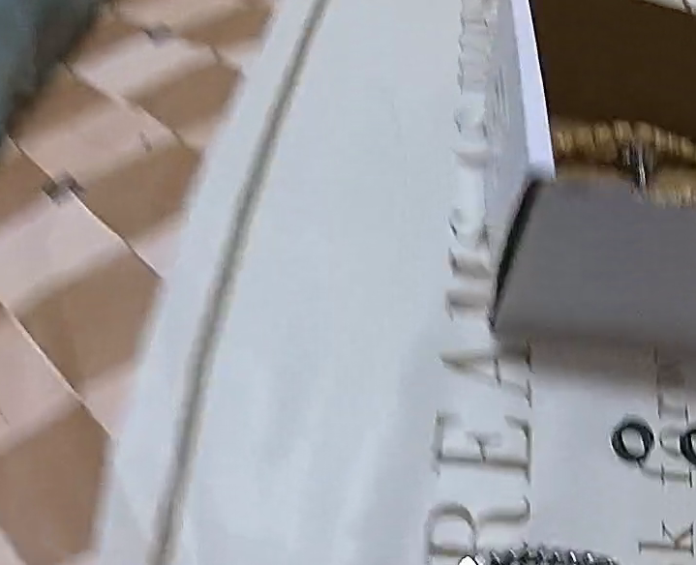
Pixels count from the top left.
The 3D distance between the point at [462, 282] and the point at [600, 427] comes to 6.4 cm.
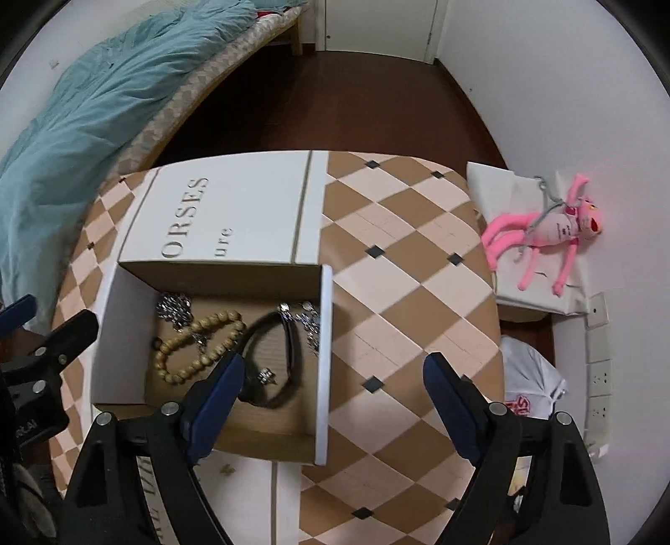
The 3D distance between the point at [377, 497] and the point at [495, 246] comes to 53.8 cm.
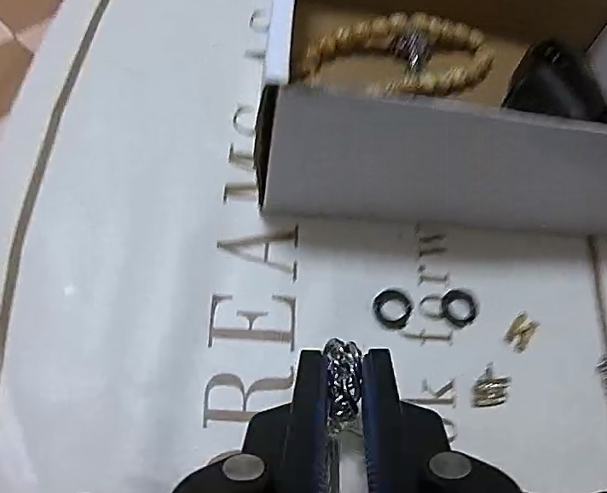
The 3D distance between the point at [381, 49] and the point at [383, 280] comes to 10.8 cm.
